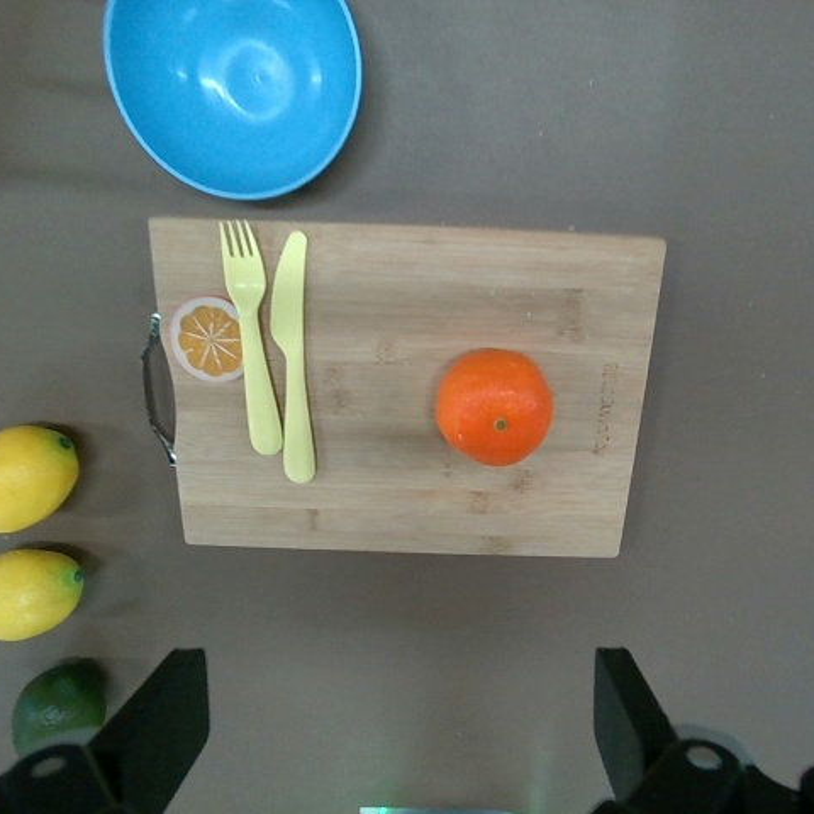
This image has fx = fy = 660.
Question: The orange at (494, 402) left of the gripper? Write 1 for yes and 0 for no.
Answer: 0

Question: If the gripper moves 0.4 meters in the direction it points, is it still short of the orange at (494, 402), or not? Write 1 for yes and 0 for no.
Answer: 0

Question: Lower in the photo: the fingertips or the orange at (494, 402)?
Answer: the fingertips

